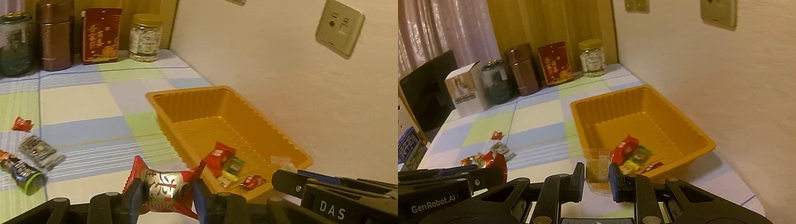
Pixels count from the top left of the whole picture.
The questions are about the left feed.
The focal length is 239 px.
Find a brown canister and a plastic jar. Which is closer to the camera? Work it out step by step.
Brown canister: pixel (56, 34), depth ≈ 54.7 cm
Plastic jar: pixel (145, 39), depth ≈ 68.0 cm
Depths: 54.7 < 68.0
Closer: brown canister
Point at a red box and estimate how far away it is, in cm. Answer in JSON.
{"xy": [102, 35], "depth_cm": 61.7}
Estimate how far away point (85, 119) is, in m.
0.461
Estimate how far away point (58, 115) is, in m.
0.455
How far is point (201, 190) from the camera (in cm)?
12.4
